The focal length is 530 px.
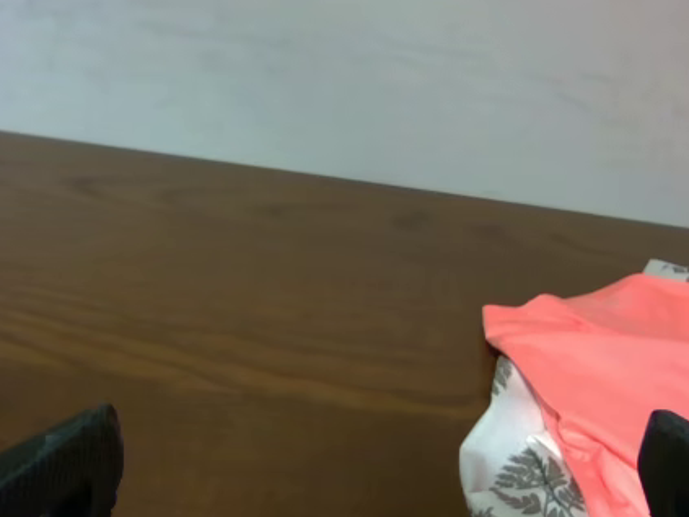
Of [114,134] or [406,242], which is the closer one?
[406,242]

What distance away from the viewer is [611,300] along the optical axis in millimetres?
400

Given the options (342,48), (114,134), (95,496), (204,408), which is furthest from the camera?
(114,134)

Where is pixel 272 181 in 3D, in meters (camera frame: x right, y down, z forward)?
(-0.078, -0.085, 0.591)

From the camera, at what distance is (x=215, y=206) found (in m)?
0.530

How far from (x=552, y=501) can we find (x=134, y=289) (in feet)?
1.036

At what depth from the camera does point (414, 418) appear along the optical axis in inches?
12.48

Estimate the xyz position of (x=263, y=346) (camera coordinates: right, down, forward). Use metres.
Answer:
(-0.054, 0.059, 0.363)

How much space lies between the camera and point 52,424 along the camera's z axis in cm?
29.7

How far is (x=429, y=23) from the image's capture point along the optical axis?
0.520 meters

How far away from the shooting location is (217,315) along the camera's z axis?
388mm

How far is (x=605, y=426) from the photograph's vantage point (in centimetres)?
28.4

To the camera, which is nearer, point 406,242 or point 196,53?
point 406,242

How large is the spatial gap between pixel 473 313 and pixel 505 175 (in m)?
0.234

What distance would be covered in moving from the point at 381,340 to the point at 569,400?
13.2cm

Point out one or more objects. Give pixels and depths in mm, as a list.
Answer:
- pale wall (385, 66): 546 mm

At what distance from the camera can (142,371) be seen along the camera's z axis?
336 mm

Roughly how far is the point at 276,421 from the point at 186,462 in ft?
0.172
